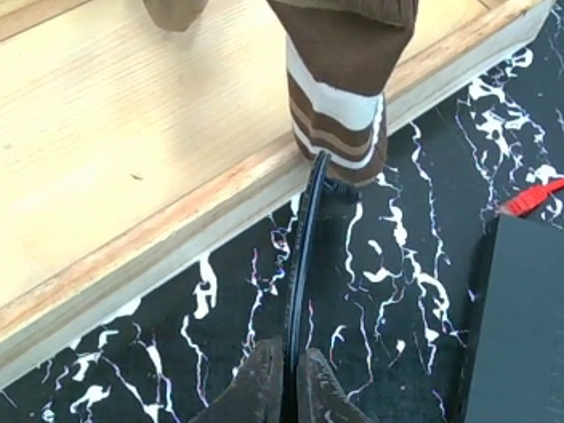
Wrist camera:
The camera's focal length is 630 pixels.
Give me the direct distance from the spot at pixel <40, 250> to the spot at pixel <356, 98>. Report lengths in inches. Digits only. 8.5
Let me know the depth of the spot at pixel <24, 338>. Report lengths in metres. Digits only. 0.319
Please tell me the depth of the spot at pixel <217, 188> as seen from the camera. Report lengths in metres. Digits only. 0.356
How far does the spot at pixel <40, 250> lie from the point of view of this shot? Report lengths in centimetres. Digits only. 38.0
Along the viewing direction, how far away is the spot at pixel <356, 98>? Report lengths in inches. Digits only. 11.1
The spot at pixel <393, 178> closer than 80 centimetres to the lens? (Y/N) Y.
